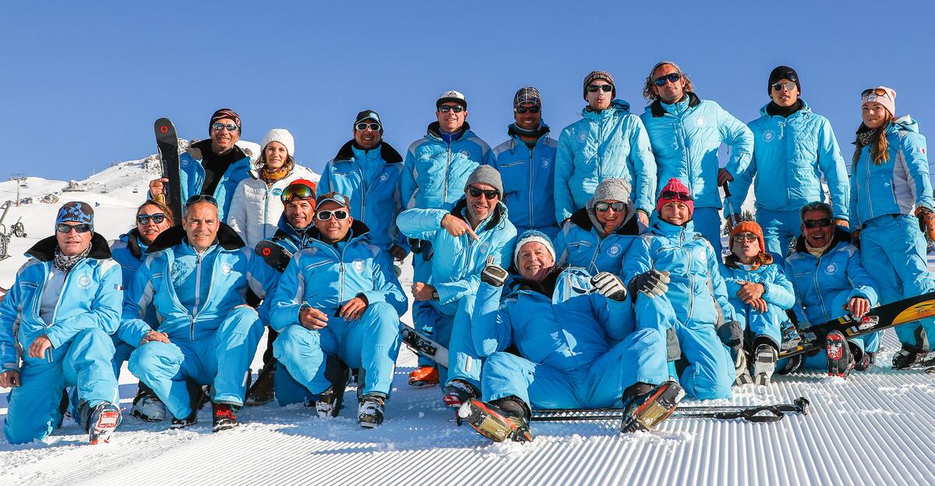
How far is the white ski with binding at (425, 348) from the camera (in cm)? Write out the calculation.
Edge pixels: (401, 332), (448, 361)
Actual span ≈ 37.8 cm
Span in pixels = sqrt((448 - 401)^2 + (361 - 332)^2) = 55 px
Focal length ≈ 690 px
Depth = focal length * actual span / span in pixels = 690 * 37.8 / 55 = 474.2 cm
